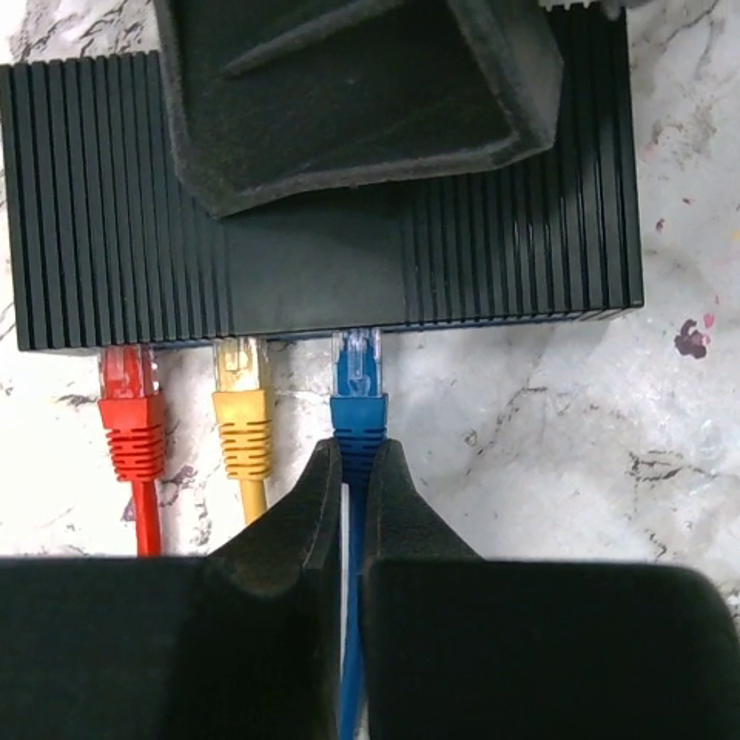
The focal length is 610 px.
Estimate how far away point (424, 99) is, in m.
0.087
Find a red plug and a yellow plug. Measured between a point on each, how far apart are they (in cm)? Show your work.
Red plug: at (130, 404), depth: about 14.9 cm
Yellow plug: at (242, 400), depth: about 14.8 cm
Offset across the image: about 2.8 cm
Depth offset = 14.9 - 14.8 = 0.1 cm
Straight-line distance = sqrt(offset across the image^2 + depth offset^2) = sqrt(2.8^2 + 0.1^2) = 2.8 cm
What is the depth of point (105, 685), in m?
0.030
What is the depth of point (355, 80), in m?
0.090
